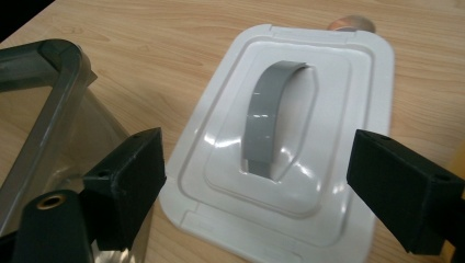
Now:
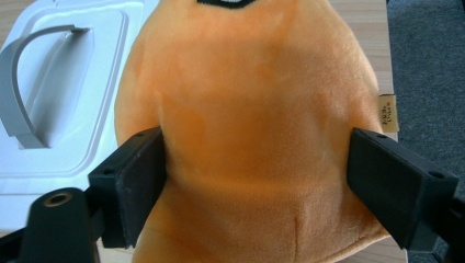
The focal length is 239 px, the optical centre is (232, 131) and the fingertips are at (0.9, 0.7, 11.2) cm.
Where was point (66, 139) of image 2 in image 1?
[291, 177]
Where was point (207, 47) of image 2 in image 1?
out of view
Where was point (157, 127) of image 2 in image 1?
out of view
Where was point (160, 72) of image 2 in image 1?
out of view
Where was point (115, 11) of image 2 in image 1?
[336, 56]
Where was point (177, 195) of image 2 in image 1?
out of view
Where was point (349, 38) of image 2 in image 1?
out of view
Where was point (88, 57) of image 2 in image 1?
[309, 96]
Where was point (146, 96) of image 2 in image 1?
out of view
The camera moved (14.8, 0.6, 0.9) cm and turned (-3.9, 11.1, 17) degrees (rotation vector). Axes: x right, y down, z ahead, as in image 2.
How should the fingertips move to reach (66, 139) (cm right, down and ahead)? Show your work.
Same point in image 1: (291, 177)
Lens distortion: small
Without the rotation = (291, 177) rotated by (3.9, -11.1, -17) degrees = (252, 148)
Disparity in x = 252 - 66 = 186 px
Pixels from centre = 252 - 232 = 20 px
Depth = (focal length * move right - pixels from centre * move ahead) / disparity = (239 * 14.8 - 20 * 0.9) / 186 = (3537.2 - 18) / 186 = 3519.2 / 186 = 18.9 cm
Right of the camera = (x - centre x) * depth / focal length = (66 - 232) * 18.9 / 239 = -13.1 cm
Down from the camera = (y - centre y) * depth / focal length = (139 - 131) * 18.9 / 239 = 0.6 cm
Offset = (right, down, depth) - fingertips = (-13.1, 0.6, 18.9) - (0.9, 0.7, 11.2) = (-14.0, -0.1, 7.7) cm
Between the fingers? no
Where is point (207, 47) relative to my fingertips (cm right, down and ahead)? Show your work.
Same point in image 1: out of view, so can't triangulate
Estimated depth ~ 9.9 cm
Right of the camera = (x - centre x) * depth / focal length = (207 - 232) * 9.9 / 239 = -1.0 cm
Down from the camera = (y - centre y) * depth / focal length = (47 - 131) * 9.9 / 239 = -3.5 cm
Offset = (right, down, depth) - fingertips = (-1.0, -3.5, 9.9) - (0.9, 0.7, 11.2) = (-1.9, -4.2, -1.3) cm
Between the fingers? no
